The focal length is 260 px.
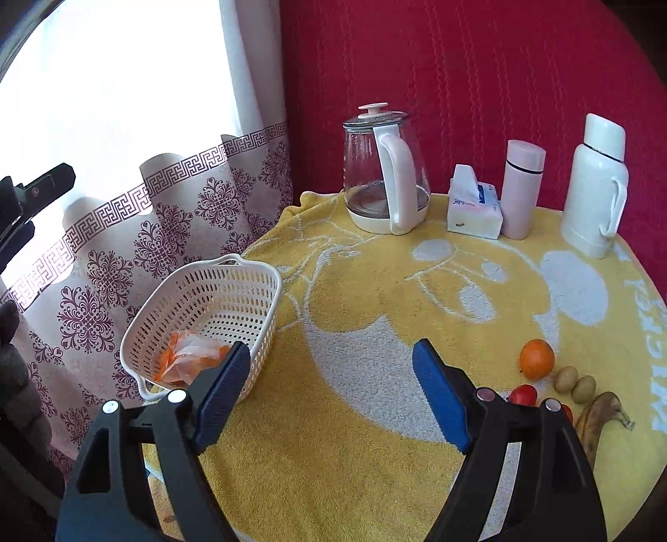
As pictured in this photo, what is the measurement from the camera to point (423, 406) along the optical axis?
0.635 feet

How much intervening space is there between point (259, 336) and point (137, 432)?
13.8cm

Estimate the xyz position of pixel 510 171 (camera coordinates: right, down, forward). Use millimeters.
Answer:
(267, -155, 292)

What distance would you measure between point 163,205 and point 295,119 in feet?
1.937

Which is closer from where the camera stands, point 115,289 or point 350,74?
point 115,289

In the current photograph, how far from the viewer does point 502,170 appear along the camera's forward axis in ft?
1.994

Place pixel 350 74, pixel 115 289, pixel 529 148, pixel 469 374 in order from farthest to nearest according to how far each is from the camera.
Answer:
pixel 350 74
pixel 115 289
pixel 529 148
pixel 469 374

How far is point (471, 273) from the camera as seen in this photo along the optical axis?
29.4 cm

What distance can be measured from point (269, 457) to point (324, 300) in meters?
0.187

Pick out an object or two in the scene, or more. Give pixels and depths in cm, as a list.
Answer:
- yellow towel (376, 416): 19.4 cm
- worktop (376, 317): 28.0 cm
- pink flask (520, 192): 29.5 cm

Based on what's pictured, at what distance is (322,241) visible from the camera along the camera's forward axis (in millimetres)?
419

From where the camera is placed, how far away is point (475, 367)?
0.208 metres

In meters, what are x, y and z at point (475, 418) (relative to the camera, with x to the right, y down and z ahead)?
(0.047, 0.046, 0.064)

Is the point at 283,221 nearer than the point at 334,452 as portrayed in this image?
No

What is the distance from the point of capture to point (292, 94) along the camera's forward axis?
77.5 cm

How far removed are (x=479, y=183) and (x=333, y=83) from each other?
2.065 feet

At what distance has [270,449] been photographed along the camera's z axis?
0.580 ft

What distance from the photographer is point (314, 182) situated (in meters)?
0.929
